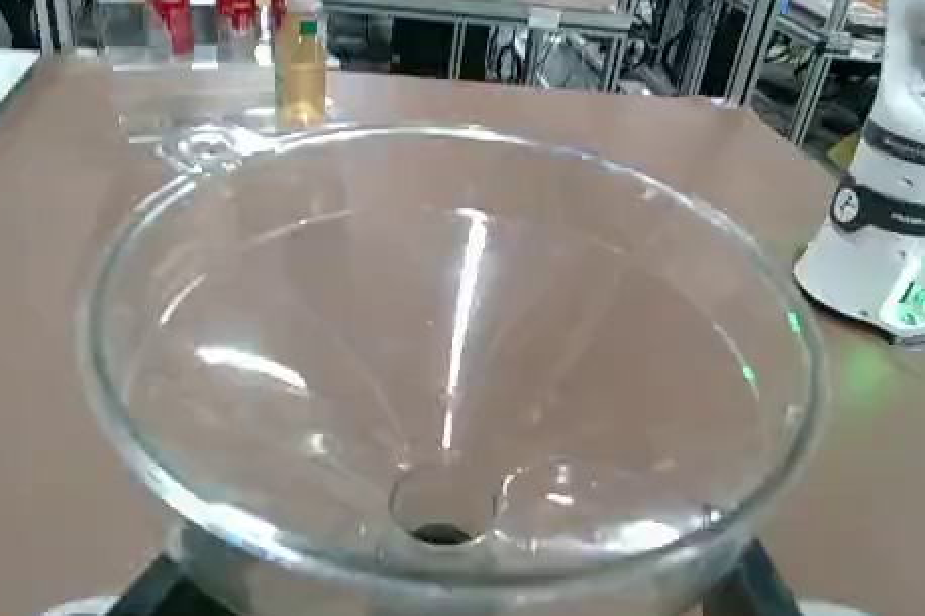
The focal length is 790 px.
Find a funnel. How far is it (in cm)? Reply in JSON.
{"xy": [465, 396], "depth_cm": 18.1}
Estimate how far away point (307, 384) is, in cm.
16.5
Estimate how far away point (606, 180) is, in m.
0.17
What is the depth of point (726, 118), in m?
1.41
